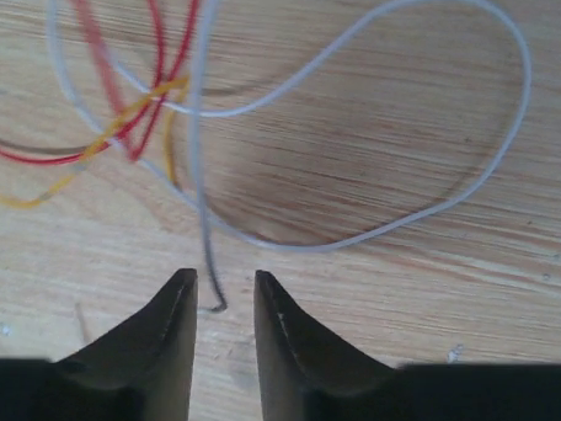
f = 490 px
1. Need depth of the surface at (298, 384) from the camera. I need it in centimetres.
Depth: 6.9 cm.
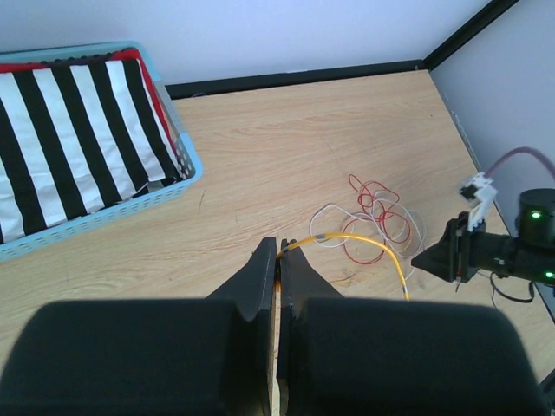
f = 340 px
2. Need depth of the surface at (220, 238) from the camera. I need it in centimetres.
Depth: 49.4 cm.
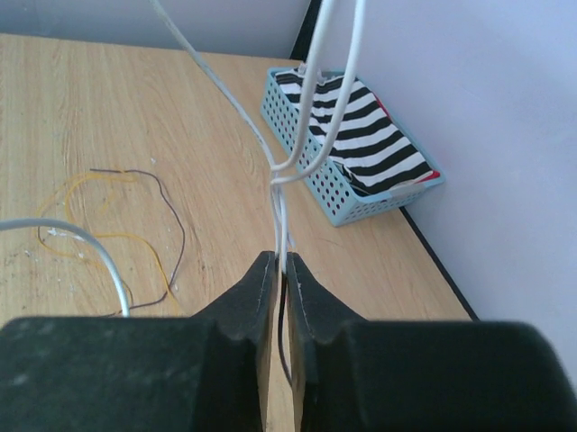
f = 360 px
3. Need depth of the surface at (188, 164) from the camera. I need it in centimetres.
Depth: 52.4 cm.
